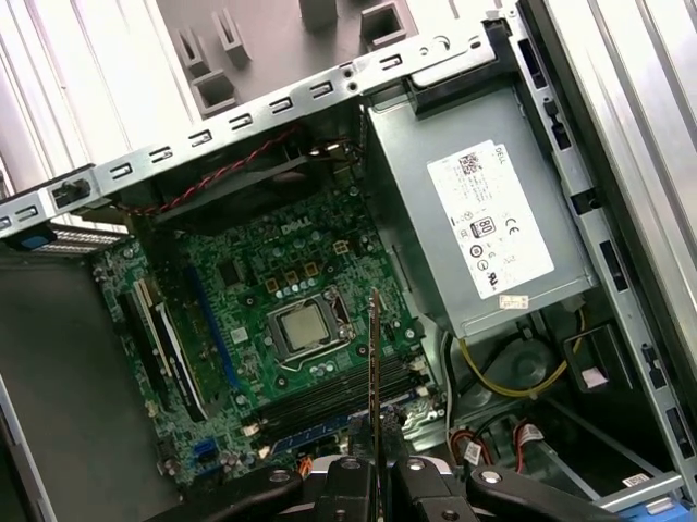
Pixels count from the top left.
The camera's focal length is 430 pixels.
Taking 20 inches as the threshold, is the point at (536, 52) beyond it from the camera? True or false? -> false
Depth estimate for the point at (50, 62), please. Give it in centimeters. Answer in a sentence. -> In this image, the depth of the point at (50, 62) is roughly 38.9 centimeters.
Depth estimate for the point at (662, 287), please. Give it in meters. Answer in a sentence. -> Along the camera's viewing axis, the point at (662, 287) is 0.208 meters out.
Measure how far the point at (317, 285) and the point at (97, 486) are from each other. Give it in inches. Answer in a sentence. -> A straight line from the point at (317, 285) to the point at (97, 486) would be 8.3 inches long.
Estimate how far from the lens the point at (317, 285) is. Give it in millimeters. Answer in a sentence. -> The estimated depth of the point at (317, 285) from the camera is 370 millimeters.
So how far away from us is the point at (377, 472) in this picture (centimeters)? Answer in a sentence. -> Seen from the camera, the point at (377, 472) lies at a depth of 11.6 centimeters.
